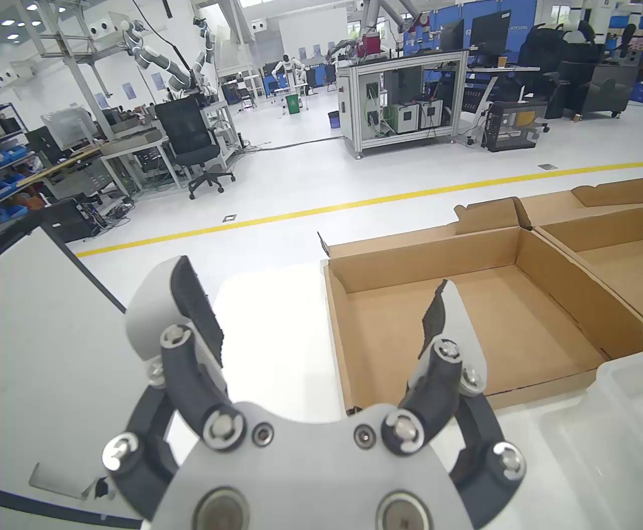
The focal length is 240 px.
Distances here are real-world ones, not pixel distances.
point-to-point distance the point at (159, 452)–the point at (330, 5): 7.00 meters
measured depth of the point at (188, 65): 3.02 meters
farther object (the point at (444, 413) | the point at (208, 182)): the point at (208, 182)
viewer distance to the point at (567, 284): 0.29 meters
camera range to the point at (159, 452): 0.07 meters
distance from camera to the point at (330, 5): 4.50 meters
